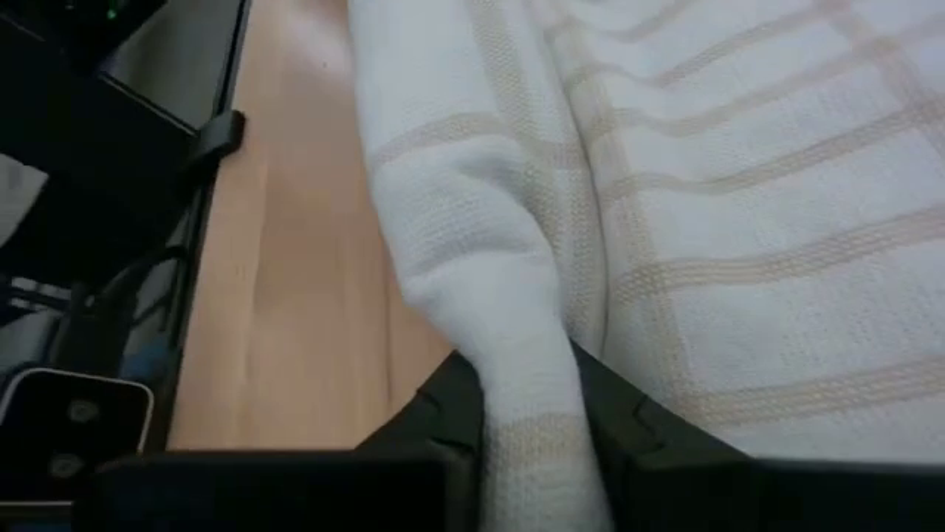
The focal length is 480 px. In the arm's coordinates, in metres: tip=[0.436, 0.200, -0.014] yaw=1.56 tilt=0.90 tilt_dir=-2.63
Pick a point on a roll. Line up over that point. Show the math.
Roll: pixel (520, 387)
Spot straight below the gripper: (521, 349)
Error right in the image ≈ 0.013 m
Error up in the image ≈ -0.013 m
Image right, in the arm's axes = (cos(yaw), sin(yaw)) = (cos(1.56), sin(1.56)) = (0.011, 1.000)
Image up, in the arm's axes = (-sin(yaw), cos(yaw)) = (-1.000, 0.011)
Move = error right × image right + error up × image up = 0.013 × (0.011, 1.000) + (-0.013) × (-1.000, 0.011) = (0.013, 0.013) m
Goal = tip + move = (0.436, 0.200) + (0.013, 0.013) = (0.449, 0.213) m
Length of the move = √(0.013² + 0.013²) = 0.018 m
Lined up already (within 0.02 m)? 0.018 < 0.02, so yes
